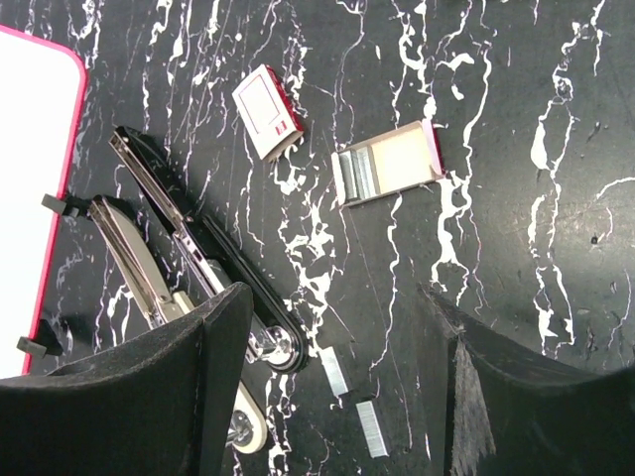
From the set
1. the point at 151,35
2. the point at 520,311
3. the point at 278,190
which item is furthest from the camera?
the point at 151,35

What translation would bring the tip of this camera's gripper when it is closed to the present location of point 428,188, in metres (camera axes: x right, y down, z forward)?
(0.068, -0.051, 0.127)

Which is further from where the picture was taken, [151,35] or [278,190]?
[151,35]

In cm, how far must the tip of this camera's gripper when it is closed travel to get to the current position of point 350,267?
15.8

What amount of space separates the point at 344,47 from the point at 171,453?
302 mm

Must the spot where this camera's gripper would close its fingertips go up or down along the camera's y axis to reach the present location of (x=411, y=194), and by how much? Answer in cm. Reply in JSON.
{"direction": "up", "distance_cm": 4.8}

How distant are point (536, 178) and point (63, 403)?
9.84 inches

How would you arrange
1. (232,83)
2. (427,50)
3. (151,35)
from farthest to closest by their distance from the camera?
(151,35), (232,83), (427,50)

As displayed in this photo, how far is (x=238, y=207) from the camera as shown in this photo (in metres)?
0.370

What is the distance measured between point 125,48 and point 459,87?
0.376m

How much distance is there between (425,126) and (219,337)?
8.13 inches

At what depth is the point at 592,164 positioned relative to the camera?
0.735 feet

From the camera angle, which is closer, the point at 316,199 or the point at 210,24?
the point at 316,199

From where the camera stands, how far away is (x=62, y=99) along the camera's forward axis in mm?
424

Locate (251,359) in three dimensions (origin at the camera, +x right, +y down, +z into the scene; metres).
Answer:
(-0.052, 0.097, 0.348)

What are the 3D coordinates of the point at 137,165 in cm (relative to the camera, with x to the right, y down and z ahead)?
(-16.4, -6.6, 40.6)

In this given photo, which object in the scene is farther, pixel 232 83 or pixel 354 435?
pixel 232 83

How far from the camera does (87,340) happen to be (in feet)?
1.593

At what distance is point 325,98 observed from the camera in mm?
327

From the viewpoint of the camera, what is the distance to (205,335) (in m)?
0.104

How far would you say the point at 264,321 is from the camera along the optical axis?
1.080ft

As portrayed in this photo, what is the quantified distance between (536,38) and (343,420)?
27.8cm

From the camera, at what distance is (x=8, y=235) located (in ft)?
1.476

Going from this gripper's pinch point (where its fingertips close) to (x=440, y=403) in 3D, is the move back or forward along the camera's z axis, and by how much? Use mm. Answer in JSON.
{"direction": "back", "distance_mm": 47}

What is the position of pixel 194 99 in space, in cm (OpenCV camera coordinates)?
(-11.3, -12.8, 40.9)

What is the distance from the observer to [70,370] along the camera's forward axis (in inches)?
3.14

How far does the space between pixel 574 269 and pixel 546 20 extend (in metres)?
0.146
